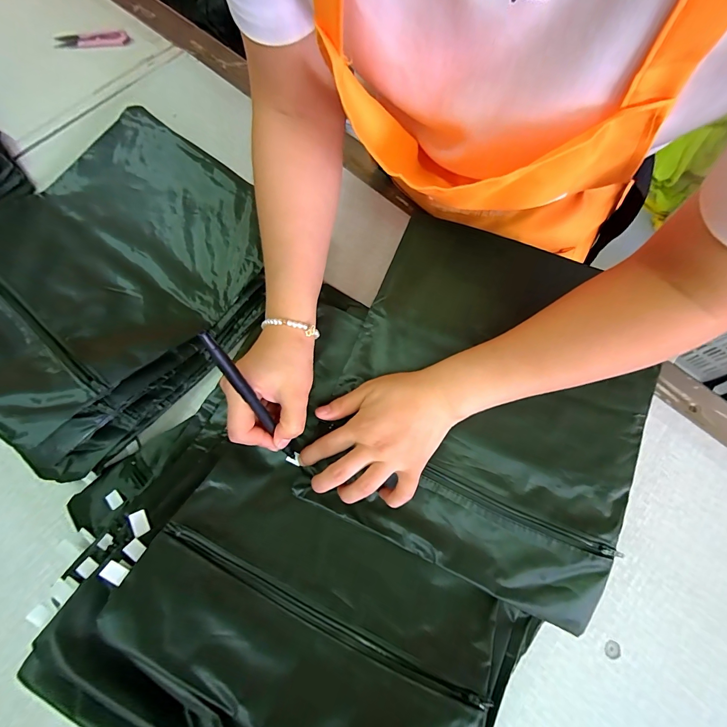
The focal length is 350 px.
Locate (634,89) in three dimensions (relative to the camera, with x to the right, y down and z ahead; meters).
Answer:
(0.123, -0.125, 0.161)

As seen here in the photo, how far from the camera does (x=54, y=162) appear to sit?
0.440 m

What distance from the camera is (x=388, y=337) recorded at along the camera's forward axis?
0.347 metres

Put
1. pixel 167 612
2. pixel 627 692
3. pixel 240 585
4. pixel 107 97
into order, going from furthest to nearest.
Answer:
pixel 107 97
pixel 627 692
pixel 240 585
pixel 167 612

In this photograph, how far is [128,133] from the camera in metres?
0.412

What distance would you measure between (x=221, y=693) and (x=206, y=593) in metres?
0.059

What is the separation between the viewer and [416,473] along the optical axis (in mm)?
306

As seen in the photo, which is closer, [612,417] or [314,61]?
[314,61]

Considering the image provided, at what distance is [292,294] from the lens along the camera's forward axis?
12.18 inches

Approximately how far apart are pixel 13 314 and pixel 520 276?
49.1 centimetres

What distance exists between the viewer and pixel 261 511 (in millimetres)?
308

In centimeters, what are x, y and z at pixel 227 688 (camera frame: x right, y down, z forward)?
(-8.8, 21.2, 23.1)

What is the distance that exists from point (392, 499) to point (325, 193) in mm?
275

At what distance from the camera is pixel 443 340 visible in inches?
13.67

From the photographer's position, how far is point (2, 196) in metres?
0.405

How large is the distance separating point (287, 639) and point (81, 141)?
0.609 meters

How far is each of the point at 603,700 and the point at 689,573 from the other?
0.139 meters

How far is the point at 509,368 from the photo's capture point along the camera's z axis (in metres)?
0.278

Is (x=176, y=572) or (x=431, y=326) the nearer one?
(x=176, y=572)

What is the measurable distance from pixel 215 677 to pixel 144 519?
120mm

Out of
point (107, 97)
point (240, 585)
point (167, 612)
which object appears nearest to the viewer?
point (167, 612)

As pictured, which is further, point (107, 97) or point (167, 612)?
point (107, 97)

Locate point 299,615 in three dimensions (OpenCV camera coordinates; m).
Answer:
(-0.050, 0.196, 0.276)
